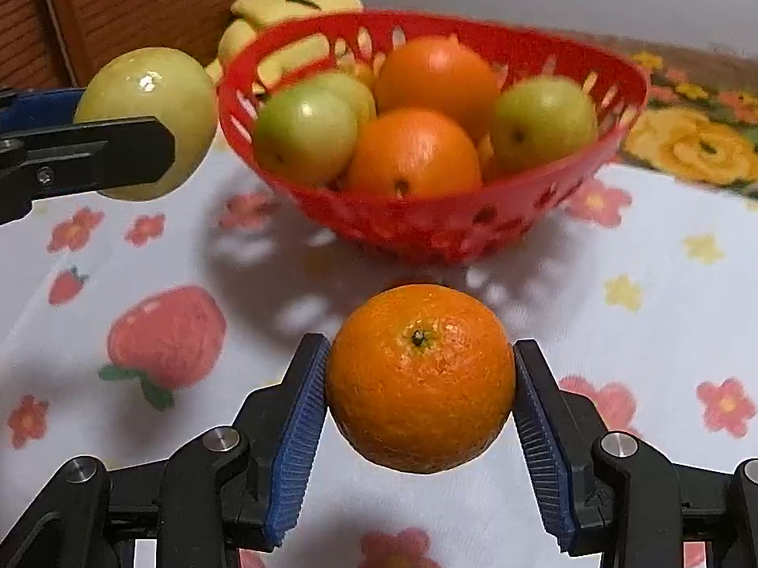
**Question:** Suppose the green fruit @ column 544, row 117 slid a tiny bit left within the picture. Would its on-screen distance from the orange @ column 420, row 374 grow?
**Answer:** no

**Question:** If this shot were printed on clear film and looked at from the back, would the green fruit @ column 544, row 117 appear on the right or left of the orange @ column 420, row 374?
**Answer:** left

